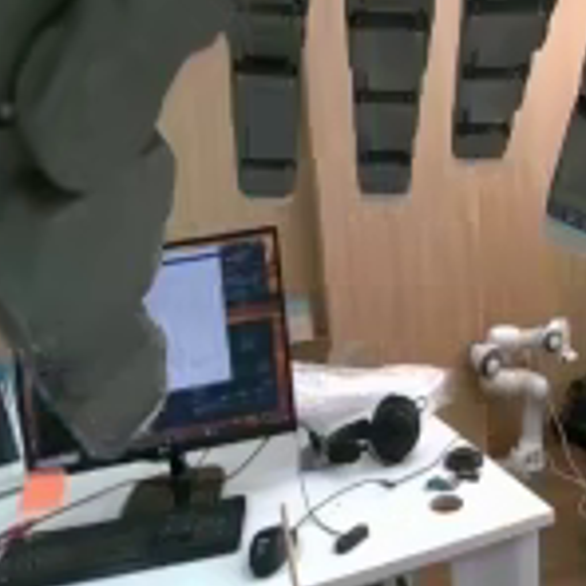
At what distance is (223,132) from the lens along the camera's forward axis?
9.158 feet

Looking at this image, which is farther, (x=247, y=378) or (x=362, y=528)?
(x=247, y=378)

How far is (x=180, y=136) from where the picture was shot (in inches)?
108.91

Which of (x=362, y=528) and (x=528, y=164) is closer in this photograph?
(x=362, y=528)

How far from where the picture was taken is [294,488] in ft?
3.478

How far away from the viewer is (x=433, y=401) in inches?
48.72

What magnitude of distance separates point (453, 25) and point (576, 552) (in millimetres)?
1985

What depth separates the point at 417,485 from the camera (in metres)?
0.988

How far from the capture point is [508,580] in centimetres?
82.7

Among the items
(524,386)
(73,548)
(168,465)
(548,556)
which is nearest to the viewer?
(73,548)

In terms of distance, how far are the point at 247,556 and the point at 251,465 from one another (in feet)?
1.080

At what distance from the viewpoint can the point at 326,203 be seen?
2628mm

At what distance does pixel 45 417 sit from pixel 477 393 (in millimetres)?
2261

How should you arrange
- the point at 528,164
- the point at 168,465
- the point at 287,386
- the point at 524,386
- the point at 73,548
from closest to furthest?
1. the point at 73,548
2. the point at 287,386
3. the point at 168,465
4. the point at 524,386
5. the point at 528,164

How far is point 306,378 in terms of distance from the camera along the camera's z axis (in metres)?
1.207

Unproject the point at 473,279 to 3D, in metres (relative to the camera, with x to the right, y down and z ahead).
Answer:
(0.954, -0.055, 2.801)

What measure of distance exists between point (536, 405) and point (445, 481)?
187.8 cm

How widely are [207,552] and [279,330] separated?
35.4 cm

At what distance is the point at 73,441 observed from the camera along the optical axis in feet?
3.614

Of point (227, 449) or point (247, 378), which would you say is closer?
point (247, 378)

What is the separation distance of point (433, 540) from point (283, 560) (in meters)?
0.236

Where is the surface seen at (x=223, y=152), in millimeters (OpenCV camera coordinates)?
(-335, -520, 2794)

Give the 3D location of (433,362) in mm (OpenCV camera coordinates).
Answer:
(735, 274, 2769)
